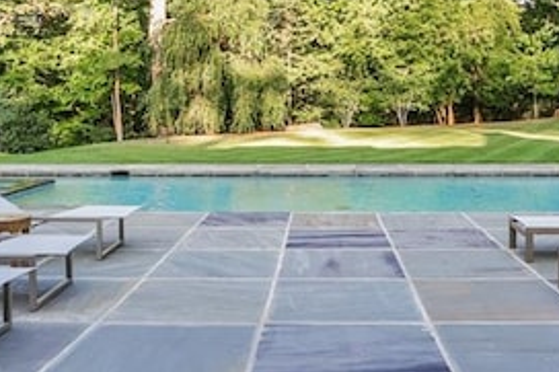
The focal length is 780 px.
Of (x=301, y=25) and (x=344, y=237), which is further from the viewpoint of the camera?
(x=301, y=25)

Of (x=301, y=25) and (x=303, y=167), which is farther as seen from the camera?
(x=301, y=25)

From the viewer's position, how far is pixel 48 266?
6.51m

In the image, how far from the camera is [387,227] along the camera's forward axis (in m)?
8.15

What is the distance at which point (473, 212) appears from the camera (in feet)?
29.7

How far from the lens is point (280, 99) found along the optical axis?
20.5 meters

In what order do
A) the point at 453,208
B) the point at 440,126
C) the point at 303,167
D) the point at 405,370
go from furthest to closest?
1. the point at 440,126
2. the point at 303,167
3. the point at 453,208
4. the point at 405,370

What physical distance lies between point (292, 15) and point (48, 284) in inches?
774

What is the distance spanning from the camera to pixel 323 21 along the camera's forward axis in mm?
25030

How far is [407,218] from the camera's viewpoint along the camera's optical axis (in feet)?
28.4

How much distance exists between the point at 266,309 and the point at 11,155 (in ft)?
45.1

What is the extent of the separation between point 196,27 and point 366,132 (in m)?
5.70

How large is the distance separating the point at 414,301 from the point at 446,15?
21.5 m

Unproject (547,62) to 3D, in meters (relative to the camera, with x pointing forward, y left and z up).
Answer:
(26.75, -9.40, 4.32)

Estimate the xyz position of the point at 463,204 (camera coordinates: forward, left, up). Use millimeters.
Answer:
(10632, -2536, -249)

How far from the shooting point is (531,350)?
4175mm

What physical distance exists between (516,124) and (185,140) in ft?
36.3

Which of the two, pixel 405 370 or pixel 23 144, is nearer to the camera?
pixel 405 370

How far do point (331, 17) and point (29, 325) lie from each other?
70.8 ft

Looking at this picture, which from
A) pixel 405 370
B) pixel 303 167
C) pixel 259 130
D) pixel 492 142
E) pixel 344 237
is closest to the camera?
pixel 405 370

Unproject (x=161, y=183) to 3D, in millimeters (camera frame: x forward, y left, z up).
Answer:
(13110, 1964, 44)

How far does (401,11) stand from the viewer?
82.4 ft

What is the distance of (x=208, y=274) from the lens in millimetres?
6115
